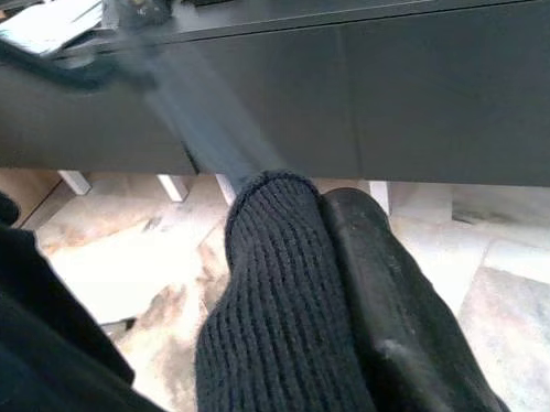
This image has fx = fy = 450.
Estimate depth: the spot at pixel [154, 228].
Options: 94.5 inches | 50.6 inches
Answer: 50.6 inches
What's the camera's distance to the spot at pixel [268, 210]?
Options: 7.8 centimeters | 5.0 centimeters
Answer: 7.8 centimeters
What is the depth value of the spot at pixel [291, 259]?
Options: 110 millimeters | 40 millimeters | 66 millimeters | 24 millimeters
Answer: 66 millimeters
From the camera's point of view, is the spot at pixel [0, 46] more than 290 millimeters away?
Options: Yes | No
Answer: No
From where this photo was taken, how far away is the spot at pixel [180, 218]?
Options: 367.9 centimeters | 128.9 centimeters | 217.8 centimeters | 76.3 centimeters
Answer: 128.9 centimeters
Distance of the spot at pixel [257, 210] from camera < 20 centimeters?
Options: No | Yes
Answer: Yes
